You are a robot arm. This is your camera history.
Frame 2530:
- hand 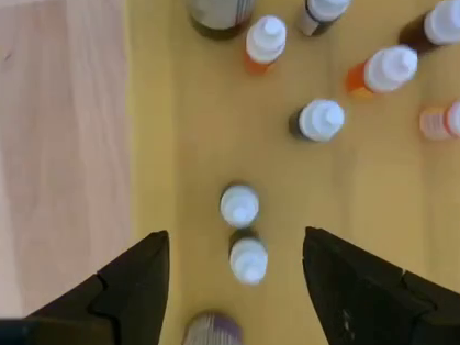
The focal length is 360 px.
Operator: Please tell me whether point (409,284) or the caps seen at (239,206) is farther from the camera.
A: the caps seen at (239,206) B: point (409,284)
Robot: A
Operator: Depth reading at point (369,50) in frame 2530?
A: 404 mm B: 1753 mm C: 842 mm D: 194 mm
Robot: D
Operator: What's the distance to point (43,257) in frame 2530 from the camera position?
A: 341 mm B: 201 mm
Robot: B
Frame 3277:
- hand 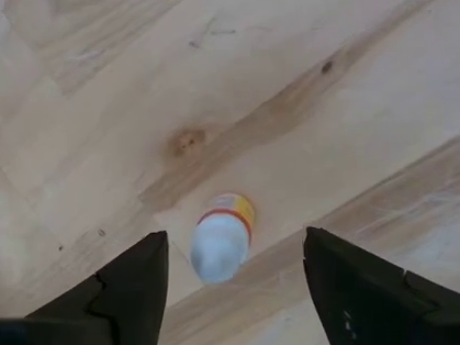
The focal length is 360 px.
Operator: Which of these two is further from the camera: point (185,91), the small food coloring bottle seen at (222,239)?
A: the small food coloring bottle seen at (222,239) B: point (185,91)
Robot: B
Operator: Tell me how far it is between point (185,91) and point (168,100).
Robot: 8 mm
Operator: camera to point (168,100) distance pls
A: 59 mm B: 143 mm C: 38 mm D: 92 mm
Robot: B
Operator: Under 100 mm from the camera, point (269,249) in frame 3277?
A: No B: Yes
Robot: A
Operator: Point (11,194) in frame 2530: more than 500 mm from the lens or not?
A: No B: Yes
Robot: A
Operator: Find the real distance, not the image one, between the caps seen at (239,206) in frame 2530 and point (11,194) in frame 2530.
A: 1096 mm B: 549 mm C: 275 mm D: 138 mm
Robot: D
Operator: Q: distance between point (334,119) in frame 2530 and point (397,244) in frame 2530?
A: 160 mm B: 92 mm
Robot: B
